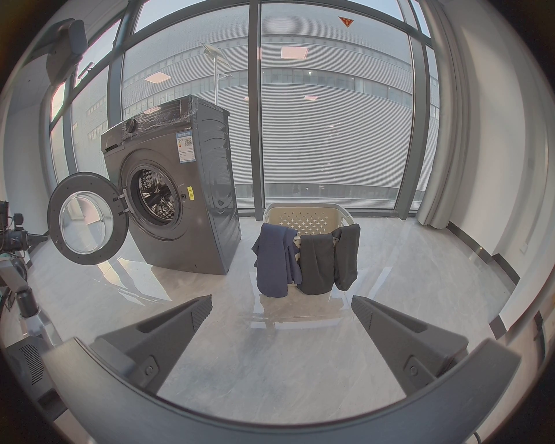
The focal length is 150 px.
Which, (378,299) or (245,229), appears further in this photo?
(245,229)

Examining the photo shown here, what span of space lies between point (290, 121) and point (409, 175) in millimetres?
1255

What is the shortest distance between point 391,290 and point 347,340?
0.389 meters

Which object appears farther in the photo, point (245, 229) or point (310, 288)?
point (245, 229)

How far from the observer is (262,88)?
93.5cm

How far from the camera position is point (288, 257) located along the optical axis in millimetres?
563

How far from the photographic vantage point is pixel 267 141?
1.147 m

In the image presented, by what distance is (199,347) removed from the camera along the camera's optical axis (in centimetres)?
44.3

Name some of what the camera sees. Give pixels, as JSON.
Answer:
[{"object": "curtain", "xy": [450, 115]}]

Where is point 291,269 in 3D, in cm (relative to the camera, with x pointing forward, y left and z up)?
(58.7, -5.5, -19.1)

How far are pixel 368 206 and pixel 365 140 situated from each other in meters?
0.663

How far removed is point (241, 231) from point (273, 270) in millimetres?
669

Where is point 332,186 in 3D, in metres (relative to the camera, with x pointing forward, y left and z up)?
(1.334, -0.513, 0.334)

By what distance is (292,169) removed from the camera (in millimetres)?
1264

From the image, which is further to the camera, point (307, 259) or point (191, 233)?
point (191, 233)

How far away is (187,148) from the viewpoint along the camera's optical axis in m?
0.449

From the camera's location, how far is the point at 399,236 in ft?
3.503

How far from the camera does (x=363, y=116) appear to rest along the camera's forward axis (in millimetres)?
1013
